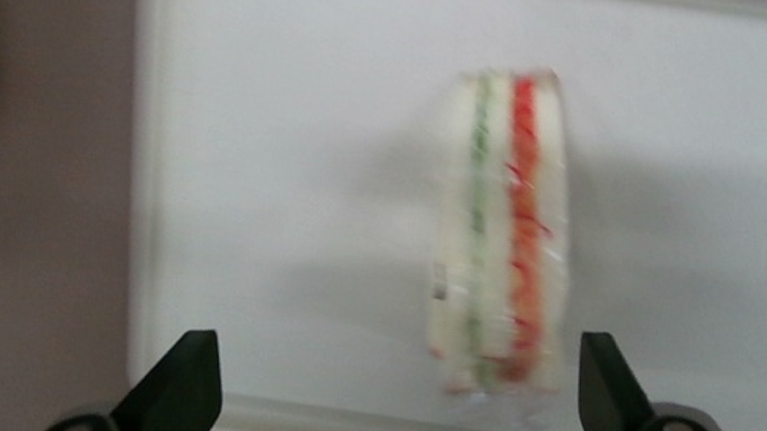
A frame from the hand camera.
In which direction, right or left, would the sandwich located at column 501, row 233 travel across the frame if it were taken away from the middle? right
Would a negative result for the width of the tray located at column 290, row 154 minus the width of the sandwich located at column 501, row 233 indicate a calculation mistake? yes
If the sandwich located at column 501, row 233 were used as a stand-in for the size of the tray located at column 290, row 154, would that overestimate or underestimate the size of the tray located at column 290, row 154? underestimate
